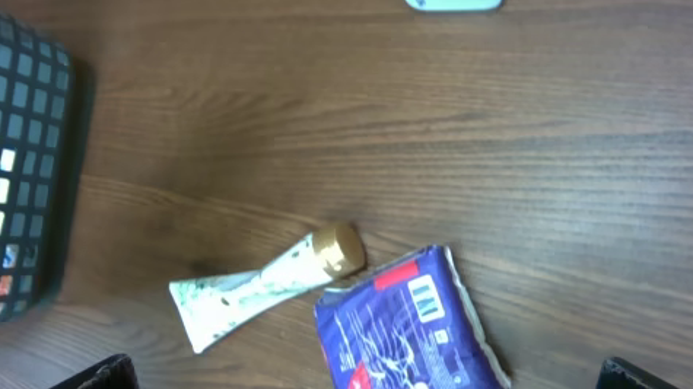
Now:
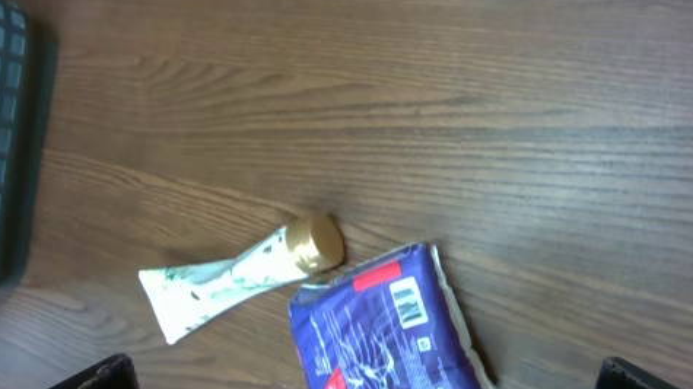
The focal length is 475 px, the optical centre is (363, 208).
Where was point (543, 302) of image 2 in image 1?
[551, 297]
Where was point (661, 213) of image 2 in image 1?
[656, 210]
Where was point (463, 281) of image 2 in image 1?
[475, 281]
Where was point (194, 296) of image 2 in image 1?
[224, 301]
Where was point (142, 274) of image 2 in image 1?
[172, 285]
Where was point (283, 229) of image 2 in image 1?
[309, 235]
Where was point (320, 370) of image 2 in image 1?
[344, 366]
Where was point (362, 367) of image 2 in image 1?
[384, 361]
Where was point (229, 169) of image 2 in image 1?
[255, 187]
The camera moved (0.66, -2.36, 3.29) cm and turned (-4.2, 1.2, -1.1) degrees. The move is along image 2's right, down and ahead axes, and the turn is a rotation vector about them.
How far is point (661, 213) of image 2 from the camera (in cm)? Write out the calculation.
In image 1: (656, 210)
Lens distortion: small
With the camera's turn undone = (656, 210) rotated by (4.2, -1.2, 1.1) degrees = (643, 181)
Disparity in y = 181 - 213 = -32 px
Pixels from centre = 181 - 208 = -27 px
Depth = (focal length * move down - pixels from centre * move ahead) / disparity = (475 * (-2.36) - (-27) * 3.29) / (-32) = (-1121 - (-88.83)) / (-32) = -1032.17 / (-32) = 32.3 cm
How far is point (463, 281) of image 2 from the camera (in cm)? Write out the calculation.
In image 1: (475, 281)
Lens distortion: small
With the camera's turn undone = (475, 281) rotated by (4.2, -1.2, 1.1) degrees = (463, 247)
Disparity in y = 247 - 281 = -34 px
Pixels from centre = 247 - 208 = 39 px
Depth = (focal length * move down - pixels from centre * move ahead) / disparity = (475 * (-2.36) - 39 * 3.29) / (-34) = (-1121 - 128.31) / (-34) = -1249.31 / (-34) = 36.7 cm
